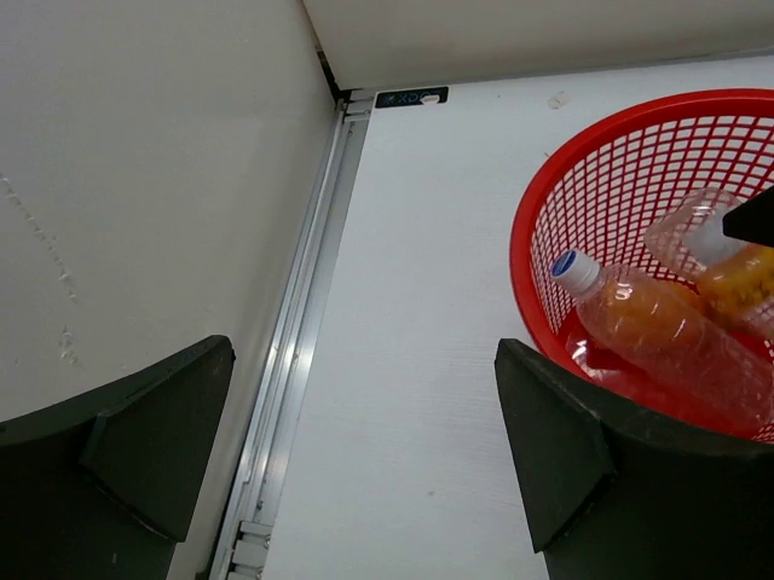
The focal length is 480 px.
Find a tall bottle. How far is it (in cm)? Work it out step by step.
Location: (633, 313)
Edge pixels: (644, 370), (689, 303)
Span in pixels = √((689 - 644)² + (370 - 303)²) = 81 px
Physical span ≈ 6.1 cm
Depth = focal length · physical span / span in pixels = 480 · 6.1 / 81 = 36.1 cm
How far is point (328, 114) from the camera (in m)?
0.75
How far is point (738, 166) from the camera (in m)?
0.37
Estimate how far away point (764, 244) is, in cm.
22.9
